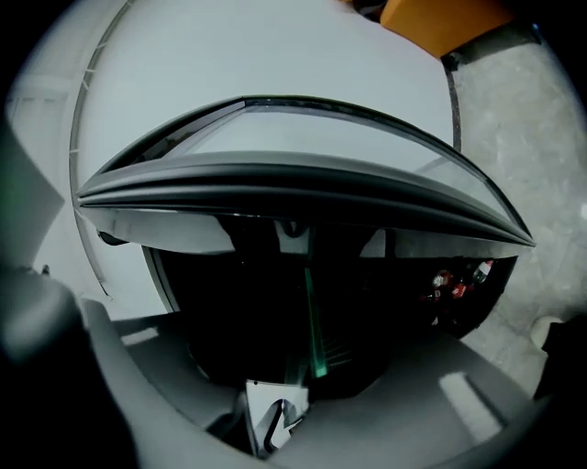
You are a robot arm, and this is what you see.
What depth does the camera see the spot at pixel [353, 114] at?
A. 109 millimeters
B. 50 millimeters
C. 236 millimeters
C.
